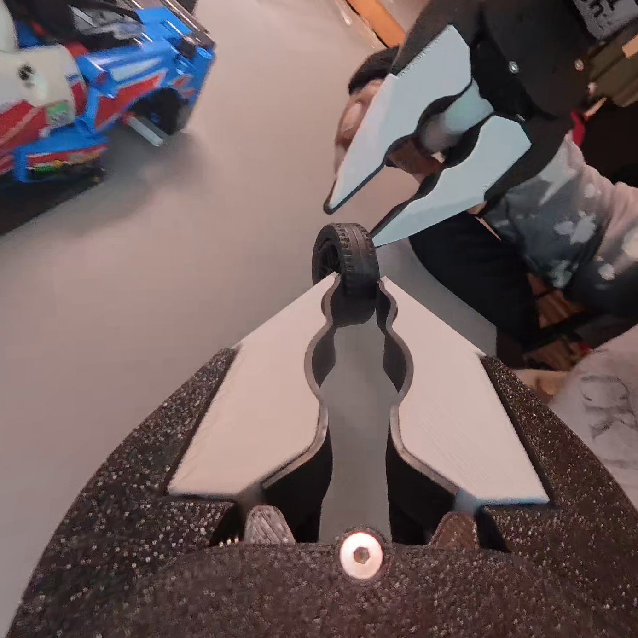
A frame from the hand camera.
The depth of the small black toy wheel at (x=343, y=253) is 5.6 in.
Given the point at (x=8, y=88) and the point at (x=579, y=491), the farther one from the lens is the point at (x=8, y=88).
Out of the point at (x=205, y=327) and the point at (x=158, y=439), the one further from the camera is the point at (x=205, y=327).
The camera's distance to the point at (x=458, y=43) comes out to 6.4 in.
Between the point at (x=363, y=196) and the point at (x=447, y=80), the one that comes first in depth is the point at (x=447, y=80).
